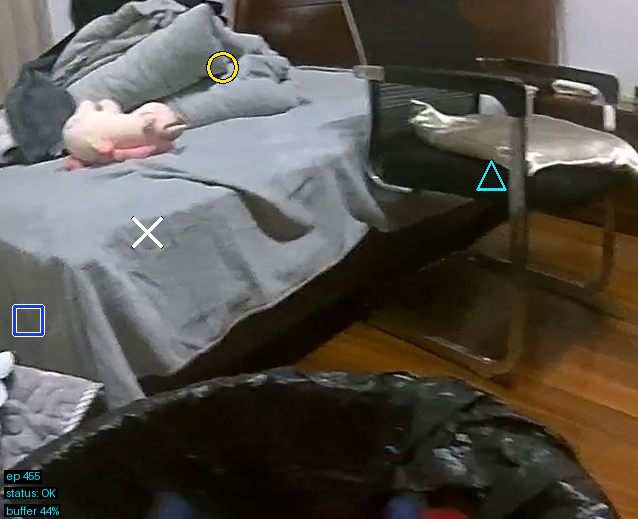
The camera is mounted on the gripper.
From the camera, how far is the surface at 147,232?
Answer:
Looks like 0.91 metres.
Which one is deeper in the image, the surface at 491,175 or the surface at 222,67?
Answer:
The surface at 222,67 is further away.
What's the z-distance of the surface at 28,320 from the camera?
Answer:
The camera is 1.00 metres from the surface at 28,320.
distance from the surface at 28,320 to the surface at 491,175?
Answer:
Roughly 0.93 metres in a straight line.
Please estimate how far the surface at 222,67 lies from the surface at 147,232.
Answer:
About 0.95 metres.
